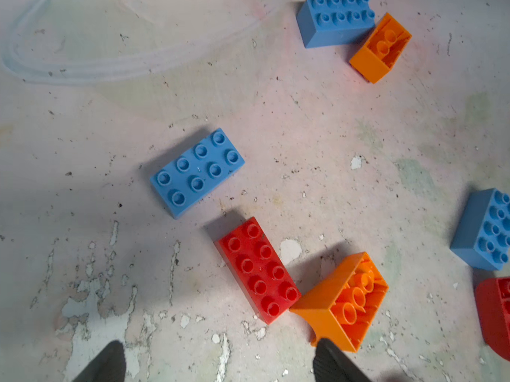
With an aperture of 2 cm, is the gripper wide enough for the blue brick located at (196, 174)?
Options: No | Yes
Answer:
No
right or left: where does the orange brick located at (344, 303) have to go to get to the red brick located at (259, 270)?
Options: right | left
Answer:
left
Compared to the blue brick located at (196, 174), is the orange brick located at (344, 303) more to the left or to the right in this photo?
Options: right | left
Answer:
right
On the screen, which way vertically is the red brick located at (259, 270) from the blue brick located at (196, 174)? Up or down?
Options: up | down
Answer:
down
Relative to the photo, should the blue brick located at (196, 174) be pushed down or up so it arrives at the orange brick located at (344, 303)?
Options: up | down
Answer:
down
